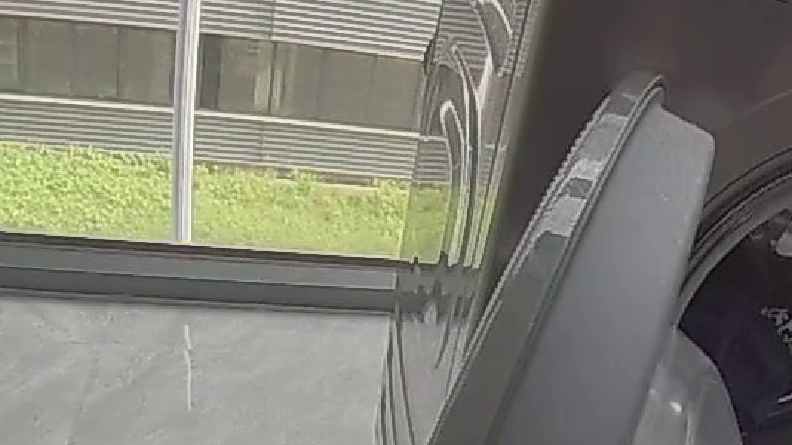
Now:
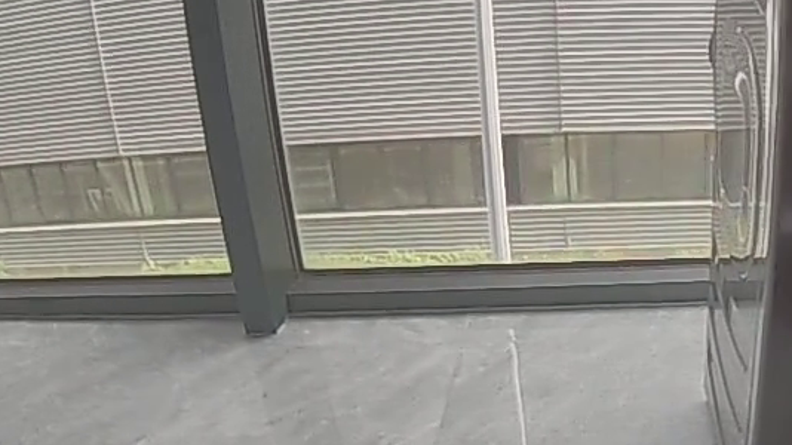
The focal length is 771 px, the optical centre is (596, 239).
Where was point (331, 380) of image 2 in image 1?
out of view
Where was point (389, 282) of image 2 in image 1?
[21, 255]
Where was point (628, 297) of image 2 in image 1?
[299, 299]
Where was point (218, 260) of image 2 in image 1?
out of view
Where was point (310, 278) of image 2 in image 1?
out of view
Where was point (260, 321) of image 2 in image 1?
out of view
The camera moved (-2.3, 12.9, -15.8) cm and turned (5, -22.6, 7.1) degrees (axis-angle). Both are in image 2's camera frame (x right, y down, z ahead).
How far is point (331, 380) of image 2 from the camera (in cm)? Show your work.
Same point in image 1: out of view, so can't triangulate
Estimated depth ≈ 124.2 cm
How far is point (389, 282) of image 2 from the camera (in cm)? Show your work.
Same point in image 1: (21, 255)
Lens distortion: too large to triangulate
Estimated depth ≈ 146.9 cm
